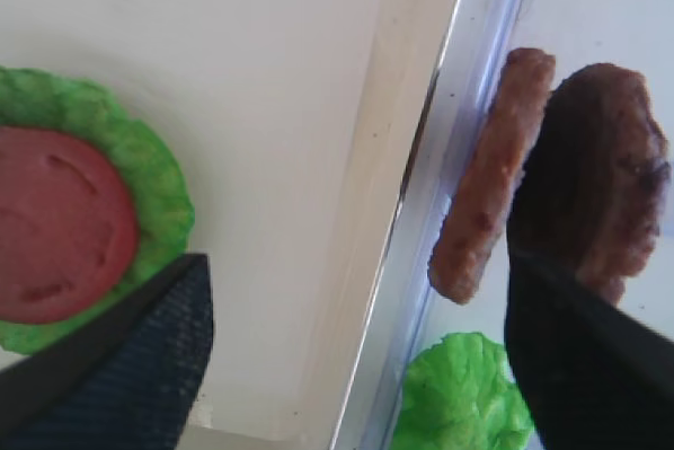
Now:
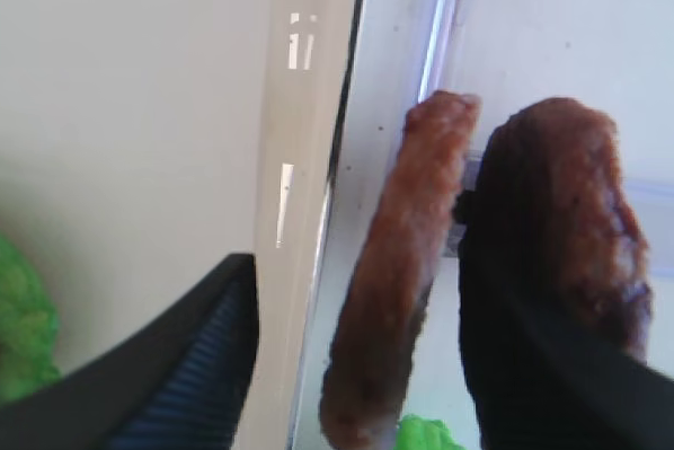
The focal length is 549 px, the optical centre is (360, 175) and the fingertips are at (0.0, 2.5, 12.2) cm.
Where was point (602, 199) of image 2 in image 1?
[639, 113]
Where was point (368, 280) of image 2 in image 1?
[489, 147]
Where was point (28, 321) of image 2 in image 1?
[172, 214]
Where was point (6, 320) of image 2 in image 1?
[154, 213]
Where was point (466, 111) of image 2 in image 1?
[547, 56]
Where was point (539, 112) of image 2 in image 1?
[589, 71]
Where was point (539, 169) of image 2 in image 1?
[591, 103]
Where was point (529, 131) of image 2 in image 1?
[581, 83]
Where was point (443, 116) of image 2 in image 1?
[535, 55]
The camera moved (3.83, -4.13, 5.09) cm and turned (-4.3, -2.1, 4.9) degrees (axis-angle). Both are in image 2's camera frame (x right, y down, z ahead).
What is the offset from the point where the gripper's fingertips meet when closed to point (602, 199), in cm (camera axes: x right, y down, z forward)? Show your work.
In image 1: (639, 113)
Lens distortion: small
With the camera's turn undone = (639, 113) rotated by (4.3, 2.1, -4.9) degrees = (660, 44)
Disparity in y = 44 - 199 = -155 px
Pixels from centre = 44 - 175 = -131 px
Depth = (focal length * move down - pixels from centre * move ahead) / disparity = (549 * (-4.13) - (-131) * 5.09) / (-155) = (-2267.37 - (-666.79)) / (-155) = -1600.58 / (-155) = 10.3 cm
Right of the camera = (x - centre x) * depth / focal length = (602 - 360) * 10.3 / 549 = 4.5 cm
Down from the camera = (y - centre y) * depth / focal length = (199 - 175) * 10.3 / 549 = 0.5 cm
From the fingertips = (right, down, depth) - fingertips = (4.5, 0.5, 10.3) - (0.0, 2.5, 12.2) = (4.5, -2.0, -1.9) cm
Is that point where the fingertips would close? no
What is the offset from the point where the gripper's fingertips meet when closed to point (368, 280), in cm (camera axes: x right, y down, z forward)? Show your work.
In image 1: (489, 147)
Lens distortion: small
With the camera's turn undone = (489, 147) rotated by (4.3, 2.1, -4.9) degrees = (507, 93)
Disparity in y = 93 - 280 = -187 px
Pixels from centre = 93 - 175 = -82 px
Depth = (focal length * move down - pixels from centre * move ahead) / disparity = (549 * (-4.13) - (-82) * 5.09) / (-187) = (-2267.37 - (-417.38)) / (-187) = -1849.99 / (-187) = 9.9 cm
Right of the camera = (x - centre x) * depth / focal length = (368 - 360) * 9.9 / 549 = 0.1 cm
Down from the camera = (y - centre y) * depth / focal length = (280 - 175) * 9.9 / 549 = 1.9 cm
From the fingertips = (right, down, depth) - fingertips = (0.1, 1.9, 9.9) - (0.0, 2.5, 12.2) = (0.1, -0.6, -2.3) cm
Is that point where the fingertips would close? maybe
